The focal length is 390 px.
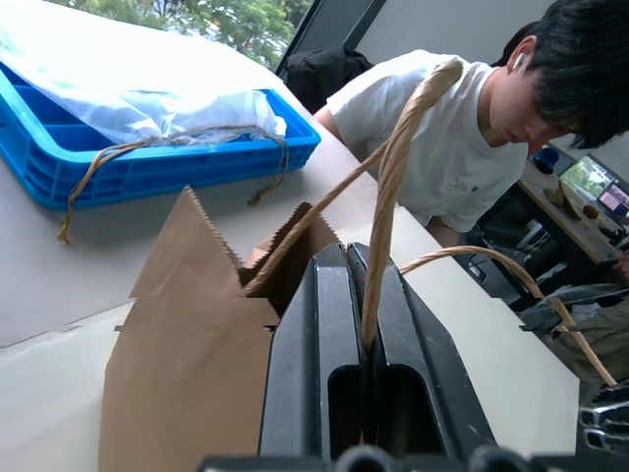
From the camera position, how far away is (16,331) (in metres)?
0.24

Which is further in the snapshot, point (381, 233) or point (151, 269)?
point (151, 269)

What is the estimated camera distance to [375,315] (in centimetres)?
6.6

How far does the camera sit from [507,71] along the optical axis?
27.68 inches

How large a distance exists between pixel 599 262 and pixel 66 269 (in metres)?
1.44

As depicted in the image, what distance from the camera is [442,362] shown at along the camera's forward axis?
0.204 ft

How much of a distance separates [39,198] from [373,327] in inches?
12.80

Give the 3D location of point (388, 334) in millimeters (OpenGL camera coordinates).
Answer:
(12, -16, -64)

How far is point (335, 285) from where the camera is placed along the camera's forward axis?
72 millimetres

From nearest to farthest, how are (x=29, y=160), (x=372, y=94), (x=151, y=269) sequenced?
(x=151, y=269), (x=29, y=160), (x=372, y=94)

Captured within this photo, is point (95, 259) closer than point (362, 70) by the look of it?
Yes

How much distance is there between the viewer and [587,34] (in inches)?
21.27

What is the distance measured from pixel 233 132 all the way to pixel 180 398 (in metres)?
0.35

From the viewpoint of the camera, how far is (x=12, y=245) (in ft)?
0.89

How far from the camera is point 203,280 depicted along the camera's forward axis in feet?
0.46

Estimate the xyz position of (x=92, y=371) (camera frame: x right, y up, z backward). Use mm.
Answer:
(-141, -85, -245)

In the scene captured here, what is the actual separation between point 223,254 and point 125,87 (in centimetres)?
28.7

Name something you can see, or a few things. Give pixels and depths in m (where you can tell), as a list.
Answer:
- clear plastic bag (148,84)
- white shirt (441,148): 0.845 m
